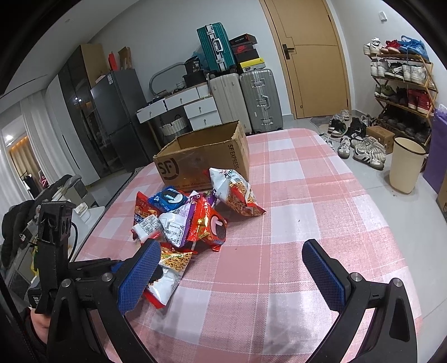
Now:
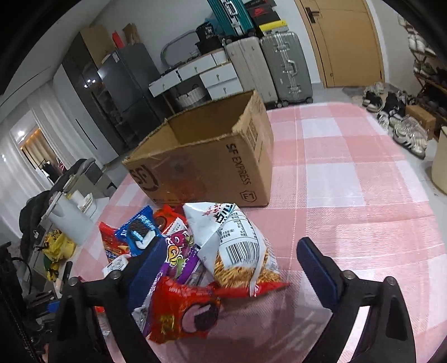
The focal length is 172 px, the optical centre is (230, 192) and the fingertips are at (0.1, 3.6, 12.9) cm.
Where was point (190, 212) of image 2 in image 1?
[213, 171]
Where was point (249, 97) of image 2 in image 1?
[235, 124]
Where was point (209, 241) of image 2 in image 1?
[222, 185]
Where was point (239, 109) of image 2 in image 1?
[231, 130]
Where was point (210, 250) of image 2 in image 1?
[223, 189]
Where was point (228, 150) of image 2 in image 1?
[228, 148]
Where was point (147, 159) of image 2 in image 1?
[177, 153]
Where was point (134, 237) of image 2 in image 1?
[166, 198]
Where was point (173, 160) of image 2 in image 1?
[194, 155]
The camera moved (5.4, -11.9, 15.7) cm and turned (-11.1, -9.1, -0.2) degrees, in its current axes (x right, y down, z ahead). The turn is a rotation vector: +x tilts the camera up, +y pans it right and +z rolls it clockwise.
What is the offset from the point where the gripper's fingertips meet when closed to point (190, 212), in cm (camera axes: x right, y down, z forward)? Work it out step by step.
Same point in image 1: (213, 171)
Lens distortion: small
With the camera's turn undone = (213, 171) rotated by (11.1, 9.1, 0.2) degrees = (240, 136)
Shift in y = 136 − 212 = -76 px
Pixels from centre = 136 − 192 = -56 px
Depth = (focal length × move down − pixels from centre × move ahead) ÷ shift = (172 × (-11.9) − (-56) × 15.7) ÷ (-76) = (-2046.8 − (-879.2)) ÷ (-76) = -1167.6 ÷ (-76) = 15.4 cm
Right of the camera ≈ -3.7 cm
Down from the camera ≈ 1.9 cm
Offset = (right, down, depth) − fingertips = (-3.7, 1.9, 15.4) − (0.1, 3.6, 12.9) = (-3.8, -1.7, 2.5) cm
Would the fingertips close on that exact spot? no
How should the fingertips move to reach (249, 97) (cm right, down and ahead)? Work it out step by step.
Same point in image 1: (235, 124)
Lens distortion: too large to triangulate
Depth by eye ≈ 28.0 cm
Right of the camera ≈ 3.4 cm
Down from the camera ≈ -17.5 cm
Offset = (right, down, depth) − fingertips = (3.4, -17.5, 28.0) − (0.1, 3.6, 12.9) = (3.3, -21.1, 15.1) cm
Would the fingertips close on that exact spot? no
